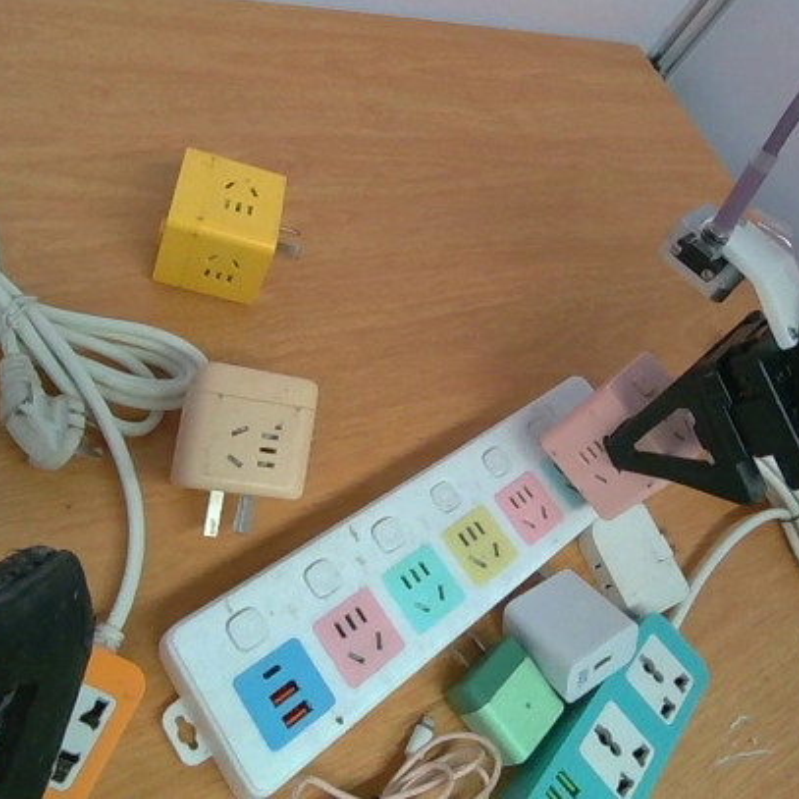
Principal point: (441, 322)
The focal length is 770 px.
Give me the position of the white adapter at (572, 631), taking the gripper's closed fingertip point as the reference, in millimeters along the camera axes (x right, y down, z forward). [66, 124, 296]
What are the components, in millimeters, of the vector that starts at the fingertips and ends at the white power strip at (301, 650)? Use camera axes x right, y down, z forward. [-62, 111, 242]
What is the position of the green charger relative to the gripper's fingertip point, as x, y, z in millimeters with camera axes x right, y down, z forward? [31, 150, 275]
